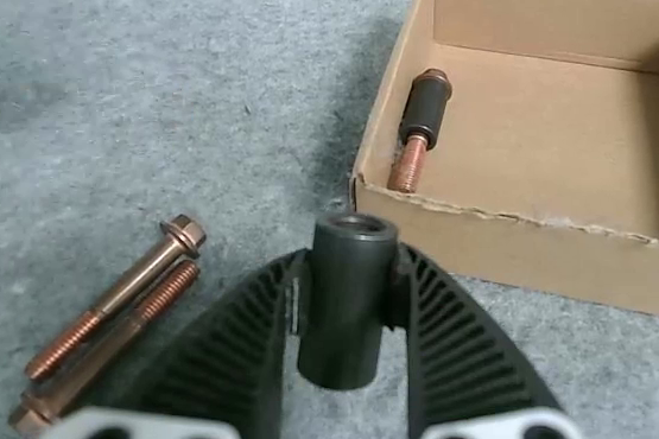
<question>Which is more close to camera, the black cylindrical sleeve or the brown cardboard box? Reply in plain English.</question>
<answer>When the black cylindrical sleeve and the brown cardboard box are compared by distance to the camera, the closer is the black cylindrical sleeve.</answer>
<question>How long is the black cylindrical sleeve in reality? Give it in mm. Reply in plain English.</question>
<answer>The real-world length of the black cylindrical sleeve comes to approximately 37 mm.</answer>
